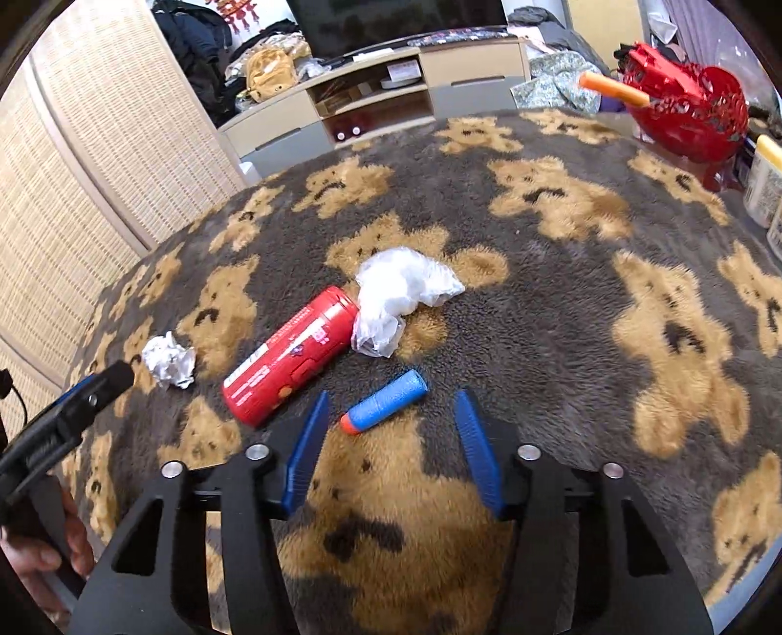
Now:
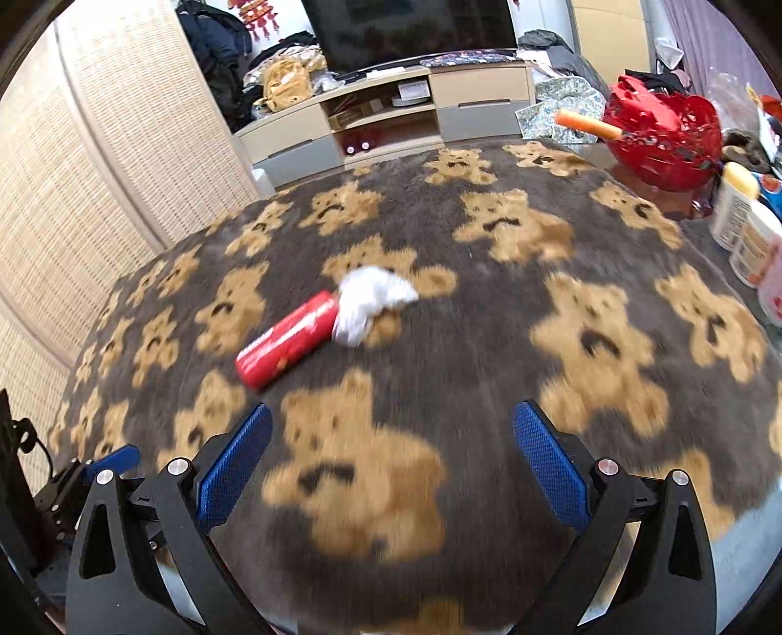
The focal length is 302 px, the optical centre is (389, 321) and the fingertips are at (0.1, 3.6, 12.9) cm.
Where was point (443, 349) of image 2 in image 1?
[507, 359]
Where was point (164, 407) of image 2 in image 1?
[148, 442]
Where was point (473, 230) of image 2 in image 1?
[512, 202]
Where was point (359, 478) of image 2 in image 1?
[409, 541]
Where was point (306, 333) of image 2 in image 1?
[315, 345]
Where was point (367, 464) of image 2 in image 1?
[419, 523]
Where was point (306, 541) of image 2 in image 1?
[345, 616]
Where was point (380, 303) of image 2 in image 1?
[415, 297]
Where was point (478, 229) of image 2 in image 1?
[518, 201]
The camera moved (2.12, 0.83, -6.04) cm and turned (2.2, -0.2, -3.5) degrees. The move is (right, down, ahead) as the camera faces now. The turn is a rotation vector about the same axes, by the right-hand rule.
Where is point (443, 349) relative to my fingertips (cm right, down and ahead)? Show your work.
Same point in image 1: (507, 359)
Lens distortion: too large to triangulate
Estimated depth: about 19.8 cm
Right of the camera = (x - centre x) * depth / focal length = (443 - 389) * 19.8 / 302 = 3.5 cm
Down from the camera = (y - centre y) * depth / focal length = (349 - 321) * 19.8 / 302 = 1.8 cm
From the fingertips = (right, down, depth) - fingertips = (3.5, 1.8, 19.8) - (0.1, 3.6, 12.9) = (3.4, -1.8, 6.9) cm
Between the fingers? no
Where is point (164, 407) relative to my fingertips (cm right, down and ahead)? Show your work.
Same point in image 1: (148, 442)
Lens distortion: too large to triangulate
Estimated depth: about 23.4 cm
Right of the camera: about -22.9 cm
Down from the camera: about 8.8 cm
From the fingertips = (right, down, depth) - fingertips = (-22.9, 8.8, 23.4) - (0.1, 3.6, 12.9) = (-23.0, 5.2, 10.5) cm
Between the fingers? no
